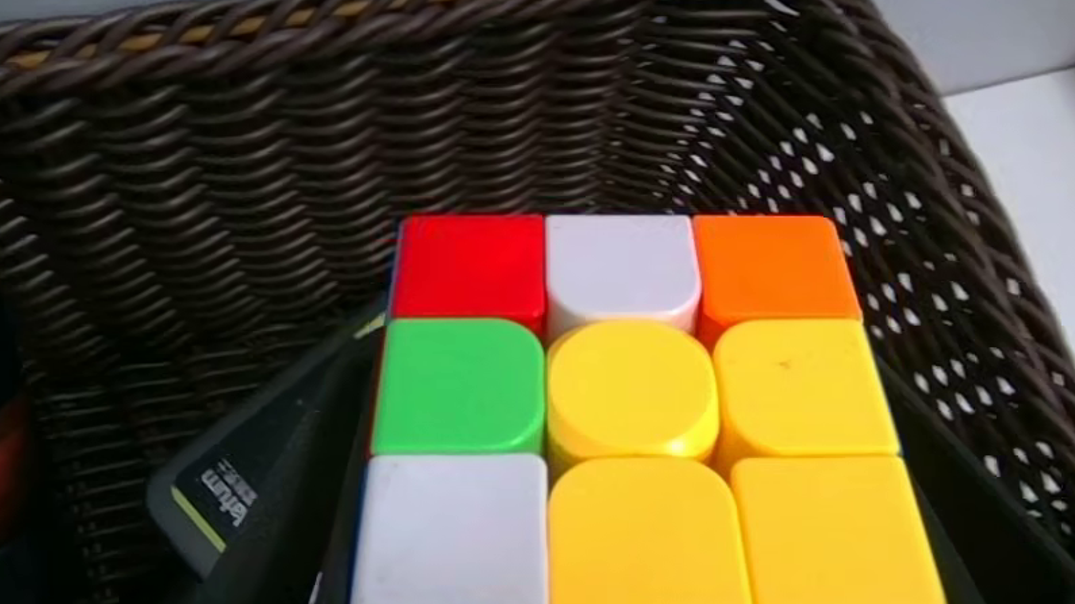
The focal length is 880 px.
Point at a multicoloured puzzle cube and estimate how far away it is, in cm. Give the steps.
Position in the image: (647, 597)
Endpoints: (364, 500), (913, 496)
Size in the image = sqrt((913 - 364)**2 + (500 - 496)**2) = 549 px
Real size ~ 5.7 cm
Distance from the camera = focal length * real size / size in the image = 880 * 5.7 / 549 = 9.1 cm
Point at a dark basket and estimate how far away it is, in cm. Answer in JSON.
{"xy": [634, 73], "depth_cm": 22.4}
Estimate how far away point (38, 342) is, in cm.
22.3
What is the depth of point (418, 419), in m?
0.09
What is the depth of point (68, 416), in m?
0.24
